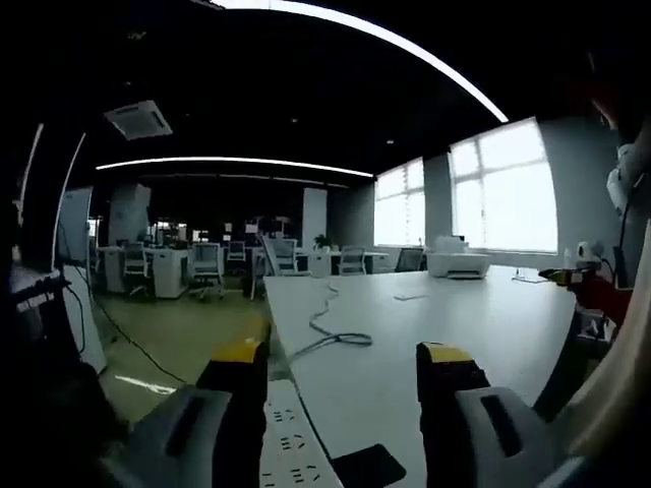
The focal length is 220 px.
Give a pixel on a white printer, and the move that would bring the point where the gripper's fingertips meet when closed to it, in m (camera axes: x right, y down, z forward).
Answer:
[458, 264], offset (0.780, 0.076, 1.101)

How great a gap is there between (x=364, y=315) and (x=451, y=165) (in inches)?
132.73

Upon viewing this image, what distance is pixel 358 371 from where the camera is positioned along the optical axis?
0.294m

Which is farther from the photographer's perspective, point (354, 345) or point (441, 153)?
point (441, 153)

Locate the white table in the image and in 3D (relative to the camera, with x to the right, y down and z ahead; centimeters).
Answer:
[478,325], at (36.2, 20.7, 43.6)

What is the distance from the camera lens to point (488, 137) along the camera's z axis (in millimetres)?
2283

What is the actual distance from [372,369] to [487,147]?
3395mm

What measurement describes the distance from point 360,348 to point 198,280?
387.5 cm

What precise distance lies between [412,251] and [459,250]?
171.9 cm

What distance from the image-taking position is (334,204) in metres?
6.180

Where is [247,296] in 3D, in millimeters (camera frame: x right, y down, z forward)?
(-1534, 868, 3343)

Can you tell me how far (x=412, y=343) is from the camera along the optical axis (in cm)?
38.9

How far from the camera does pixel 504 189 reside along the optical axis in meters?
2.202

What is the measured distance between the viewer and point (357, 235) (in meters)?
5.718

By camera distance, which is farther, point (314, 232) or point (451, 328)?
point (314, 232)

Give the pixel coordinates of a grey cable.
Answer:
(336, 338)

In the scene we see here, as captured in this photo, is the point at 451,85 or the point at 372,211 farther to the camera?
the point at 372,211

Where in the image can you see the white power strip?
[293,442]

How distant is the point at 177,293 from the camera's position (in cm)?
260.7

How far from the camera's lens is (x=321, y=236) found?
4058mm

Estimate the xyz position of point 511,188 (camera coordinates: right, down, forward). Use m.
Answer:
(2.326, -0.762, 2.097)
